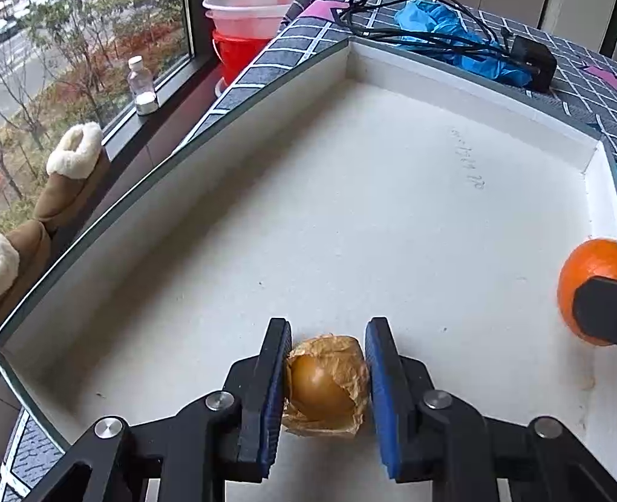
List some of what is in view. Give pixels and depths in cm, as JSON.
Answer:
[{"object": "husked golden berry", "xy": [326, 385], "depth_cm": 9.5}, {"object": "white tray", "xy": [396, 211], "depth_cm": 17.6}]

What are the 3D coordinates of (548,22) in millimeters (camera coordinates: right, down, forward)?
(986, -944, 1087)

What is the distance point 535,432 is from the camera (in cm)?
6.1

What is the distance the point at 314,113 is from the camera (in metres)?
0.23

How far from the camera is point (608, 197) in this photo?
0.537 feet

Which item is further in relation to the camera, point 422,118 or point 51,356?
point 422,118

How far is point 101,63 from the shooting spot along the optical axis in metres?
0.81

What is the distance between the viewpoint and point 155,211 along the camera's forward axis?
0.460 feet

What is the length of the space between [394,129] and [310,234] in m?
0.10

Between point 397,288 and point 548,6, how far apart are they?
5.471 ft

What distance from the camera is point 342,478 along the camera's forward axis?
103mm

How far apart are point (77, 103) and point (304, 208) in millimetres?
913

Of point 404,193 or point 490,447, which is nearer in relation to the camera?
point 490,447

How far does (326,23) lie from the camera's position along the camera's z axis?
1.153 feet

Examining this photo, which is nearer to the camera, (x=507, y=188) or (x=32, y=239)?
(x=507, y=188)

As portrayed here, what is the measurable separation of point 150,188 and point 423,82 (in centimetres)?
20.3

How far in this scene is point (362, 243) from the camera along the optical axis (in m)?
0.16

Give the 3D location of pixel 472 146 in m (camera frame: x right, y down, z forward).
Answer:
(0.105, -0.066, 0.216)
